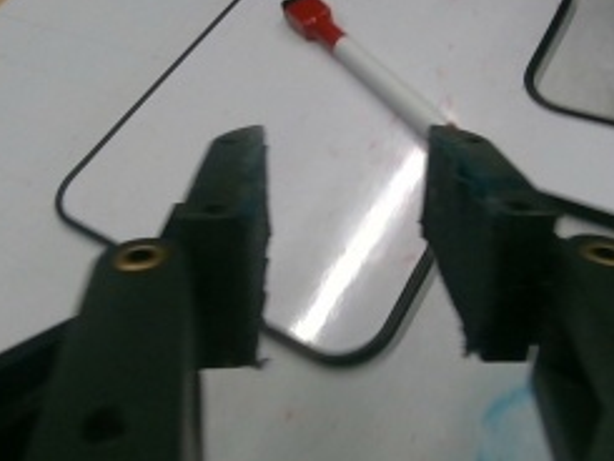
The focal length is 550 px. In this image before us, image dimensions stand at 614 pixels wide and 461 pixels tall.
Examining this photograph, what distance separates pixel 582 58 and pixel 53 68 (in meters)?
0.263

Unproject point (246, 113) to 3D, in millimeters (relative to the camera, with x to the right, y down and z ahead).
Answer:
(-26, -51, 235)

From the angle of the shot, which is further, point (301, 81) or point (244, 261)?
point (301, 81)

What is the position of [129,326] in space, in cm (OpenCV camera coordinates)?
(-2.1, 1.1, 6.5)

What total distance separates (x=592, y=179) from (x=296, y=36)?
0.485 ft

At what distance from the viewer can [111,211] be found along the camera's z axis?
0.222 meters

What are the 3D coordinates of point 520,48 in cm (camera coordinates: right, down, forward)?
(8.8, -7.5, 21.8)

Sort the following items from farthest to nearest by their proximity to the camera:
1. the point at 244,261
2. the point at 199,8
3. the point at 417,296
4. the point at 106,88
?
1. the point at 199,8
2. the point at 106,88
3. the point at 417,296
4. the point at 244,261

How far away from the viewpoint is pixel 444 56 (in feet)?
0.738

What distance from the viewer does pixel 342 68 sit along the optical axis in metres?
0.236

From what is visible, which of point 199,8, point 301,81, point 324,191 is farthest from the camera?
point 199,8

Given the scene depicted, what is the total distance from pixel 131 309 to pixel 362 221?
13.0cm

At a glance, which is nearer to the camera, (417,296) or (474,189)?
(474,189)

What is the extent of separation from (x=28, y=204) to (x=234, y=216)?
0.196 metres

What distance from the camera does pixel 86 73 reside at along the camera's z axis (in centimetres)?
28.6

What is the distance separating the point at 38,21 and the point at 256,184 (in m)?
0.306

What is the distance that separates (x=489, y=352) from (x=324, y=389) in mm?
84

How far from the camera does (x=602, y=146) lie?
0.183 metres

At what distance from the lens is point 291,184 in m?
0.207

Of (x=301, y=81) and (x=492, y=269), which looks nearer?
(x=492, y=269)

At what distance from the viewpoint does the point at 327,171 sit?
207mm

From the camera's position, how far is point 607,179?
0.176 metres

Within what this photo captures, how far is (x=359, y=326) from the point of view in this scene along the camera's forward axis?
17.0 centimetres
